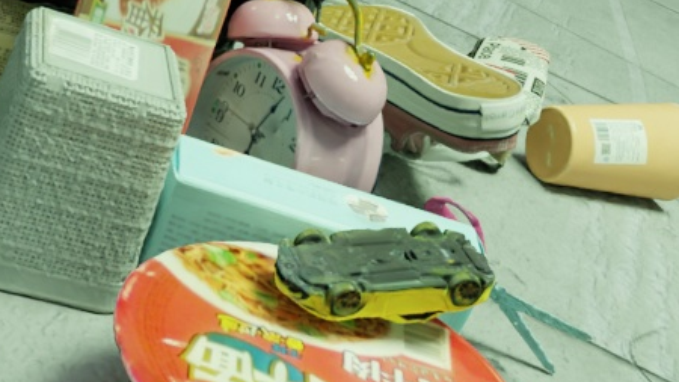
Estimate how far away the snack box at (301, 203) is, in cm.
71.3
